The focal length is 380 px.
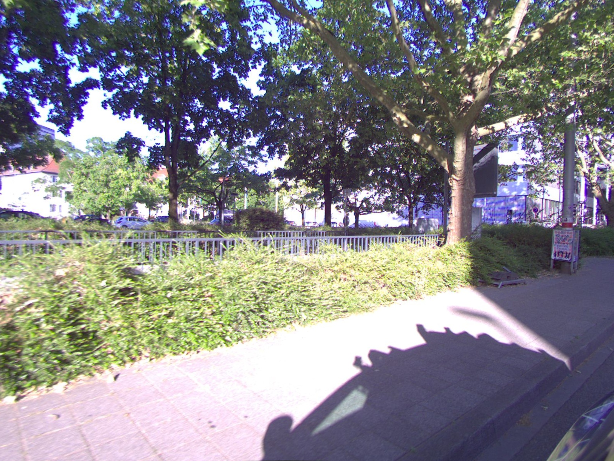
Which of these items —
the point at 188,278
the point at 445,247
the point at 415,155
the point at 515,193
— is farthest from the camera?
the point at 515,193

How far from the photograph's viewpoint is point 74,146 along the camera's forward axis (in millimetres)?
67241

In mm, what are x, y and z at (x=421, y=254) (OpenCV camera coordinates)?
(2276, 456, 7695)

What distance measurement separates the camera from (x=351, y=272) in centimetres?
614

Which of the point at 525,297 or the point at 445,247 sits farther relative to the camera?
the point at 445,247

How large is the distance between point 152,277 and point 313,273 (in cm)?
279

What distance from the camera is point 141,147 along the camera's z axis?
1825 centimetres

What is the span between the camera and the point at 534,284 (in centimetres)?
880

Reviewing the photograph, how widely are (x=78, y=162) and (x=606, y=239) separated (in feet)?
227

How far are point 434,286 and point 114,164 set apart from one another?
186 feet

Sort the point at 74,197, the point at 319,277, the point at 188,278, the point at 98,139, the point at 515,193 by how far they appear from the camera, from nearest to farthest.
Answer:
the point at 188,278 < the point at 319,277 < the point at 515,193 < the point at 74,197 < the point at 98,139

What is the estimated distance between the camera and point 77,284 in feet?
12.4

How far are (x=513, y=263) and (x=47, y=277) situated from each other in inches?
392

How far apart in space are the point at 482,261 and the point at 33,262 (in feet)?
27.1

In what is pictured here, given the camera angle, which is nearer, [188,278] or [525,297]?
[188,278]

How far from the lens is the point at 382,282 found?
6.67 m

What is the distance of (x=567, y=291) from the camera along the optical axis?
8.09 m

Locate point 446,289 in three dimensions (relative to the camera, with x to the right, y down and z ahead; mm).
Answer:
(2696, 1105, 7568)

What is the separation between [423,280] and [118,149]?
16.7 m

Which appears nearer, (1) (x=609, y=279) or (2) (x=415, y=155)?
(1) (x=609, y=279)

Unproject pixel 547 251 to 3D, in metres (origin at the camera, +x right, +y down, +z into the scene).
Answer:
(7.26, 0.62, 11.91)

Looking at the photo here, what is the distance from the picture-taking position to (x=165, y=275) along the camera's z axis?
4.39 m

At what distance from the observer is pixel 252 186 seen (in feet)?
93.9
